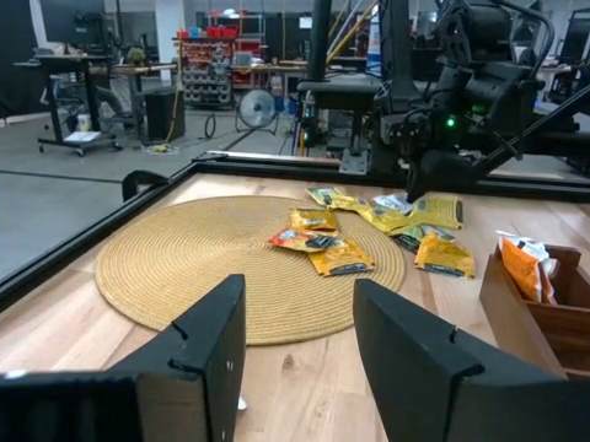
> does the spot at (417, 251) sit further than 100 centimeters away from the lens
nope
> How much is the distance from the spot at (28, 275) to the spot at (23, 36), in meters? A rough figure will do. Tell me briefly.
The spot at (23, 36) lies at a distance from the spot at (28, 275) of about 4.27 meters.
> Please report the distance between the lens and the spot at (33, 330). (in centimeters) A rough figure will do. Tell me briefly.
The estimated depth of the spot at (33, 330) from the camera is 32 centimeters.
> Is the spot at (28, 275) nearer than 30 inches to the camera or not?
yep
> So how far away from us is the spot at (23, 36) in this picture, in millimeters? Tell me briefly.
Along the camera's viewing axis, the spot at (23, 36) is 3525 millimeters out.
